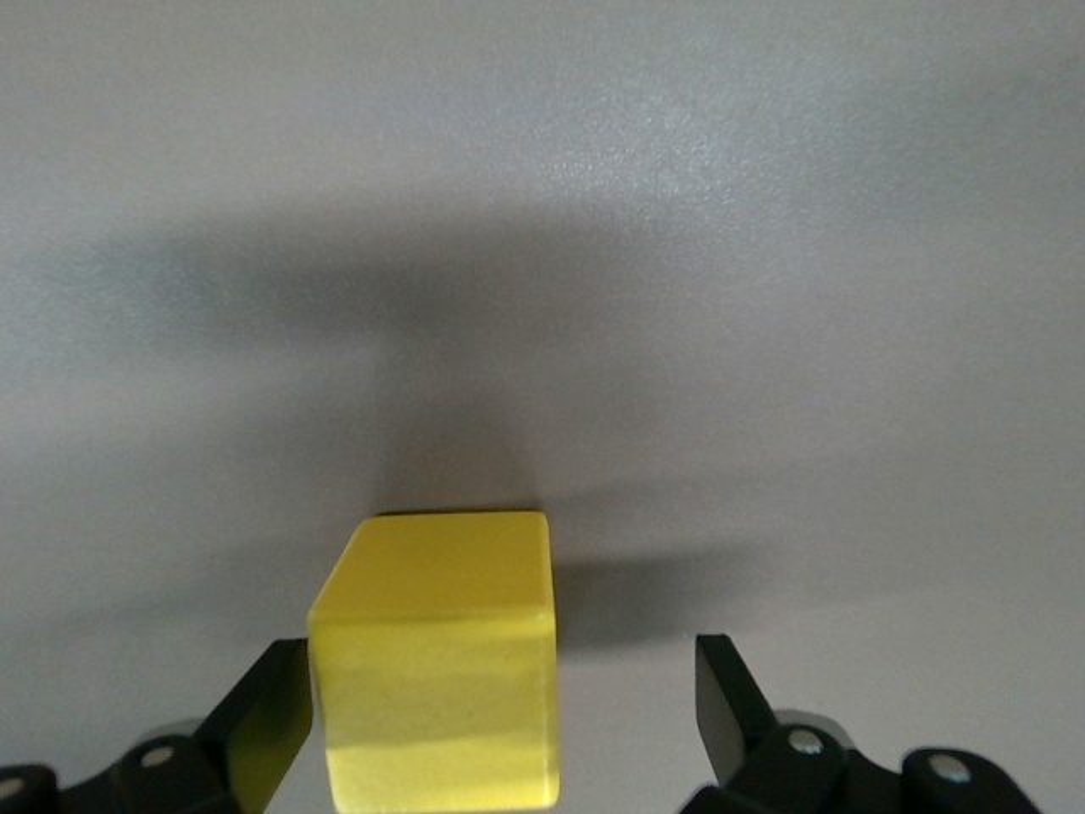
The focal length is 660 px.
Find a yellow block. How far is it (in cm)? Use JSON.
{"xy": [431, 618], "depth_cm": 12.8}
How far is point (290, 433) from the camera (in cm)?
16.5
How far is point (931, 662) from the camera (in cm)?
18.7
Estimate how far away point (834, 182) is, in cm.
15.2
